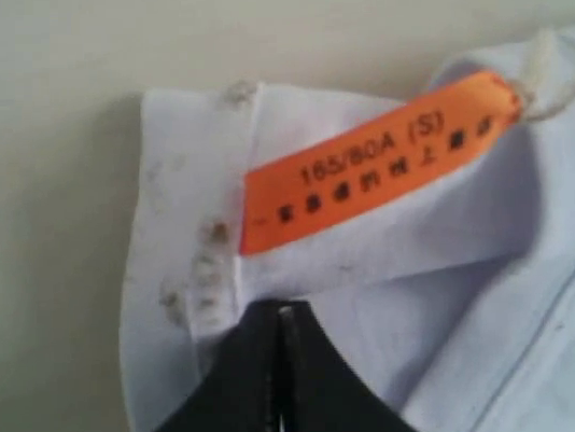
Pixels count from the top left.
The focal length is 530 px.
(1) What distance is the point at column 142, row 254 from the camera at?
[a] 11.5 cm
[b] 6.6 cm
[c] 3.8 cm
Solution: a
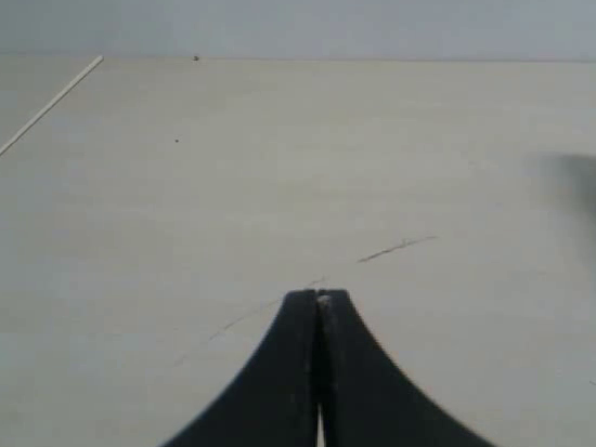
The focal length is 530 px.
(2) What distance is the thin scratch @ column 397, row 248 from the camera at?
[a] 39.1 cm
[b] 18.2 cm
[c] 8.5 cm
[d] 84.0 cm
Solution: a
